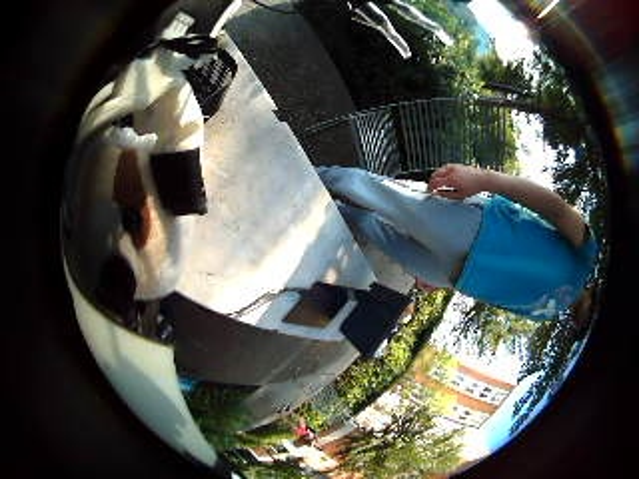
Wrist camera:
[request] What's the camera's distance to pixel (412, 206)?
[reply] 16.6 inches
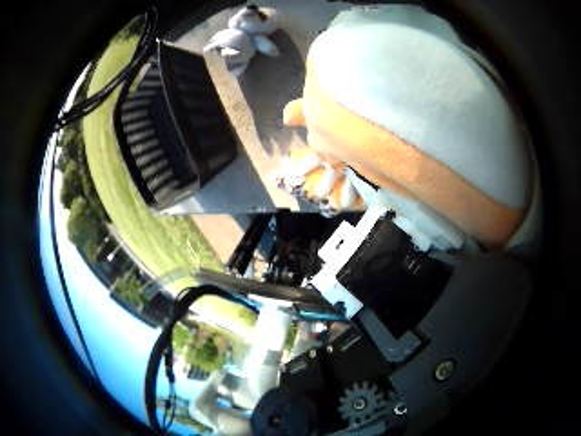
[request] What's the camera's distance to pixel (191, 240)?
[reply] 68.5 inches
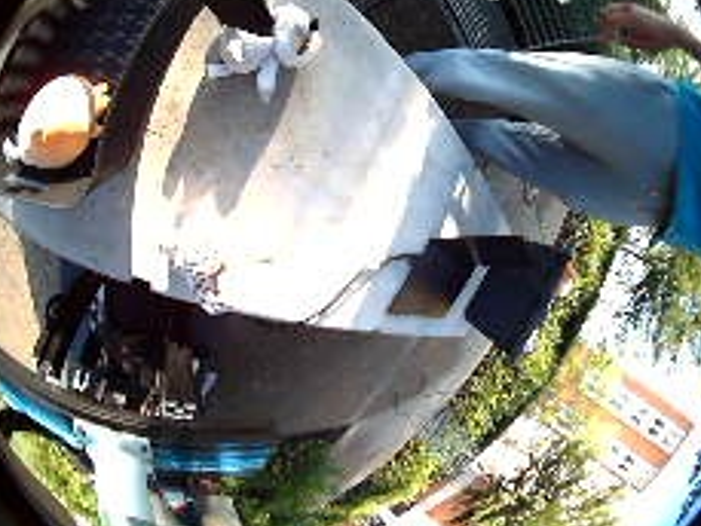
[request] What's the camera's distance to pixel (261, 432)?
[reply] 13.2 inches
